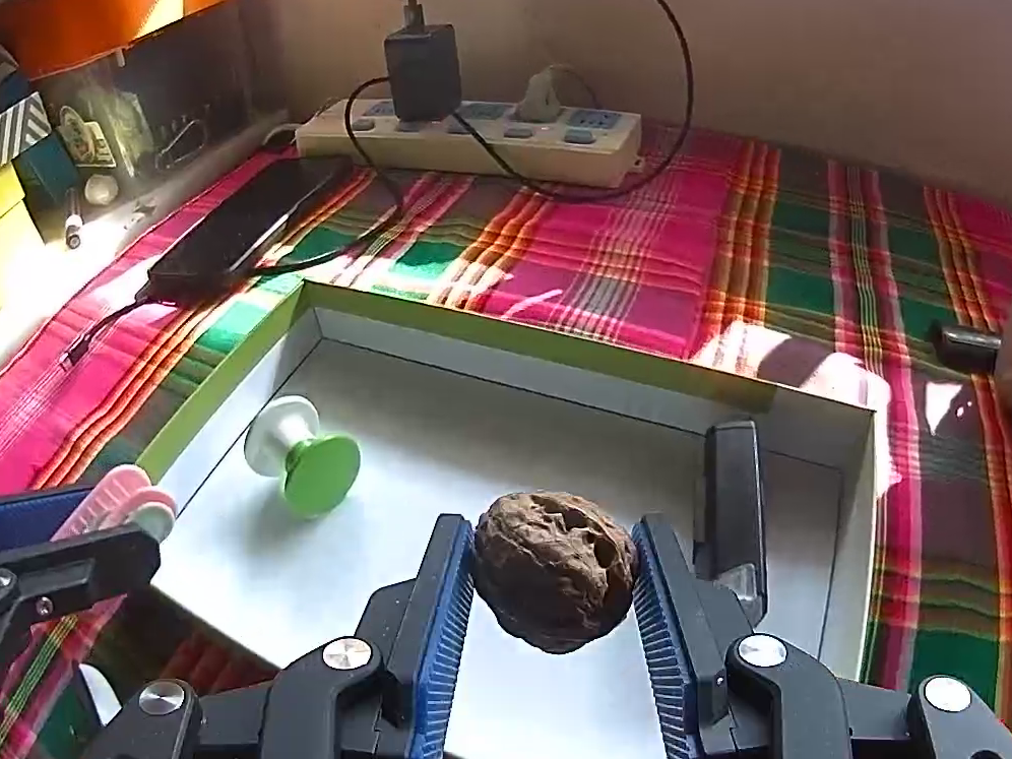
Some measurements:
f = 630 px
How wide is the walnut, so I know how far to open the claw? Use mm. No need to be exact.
28
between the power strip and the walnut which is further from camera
power strip
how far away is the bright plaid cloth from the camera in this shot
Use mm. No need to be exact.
186
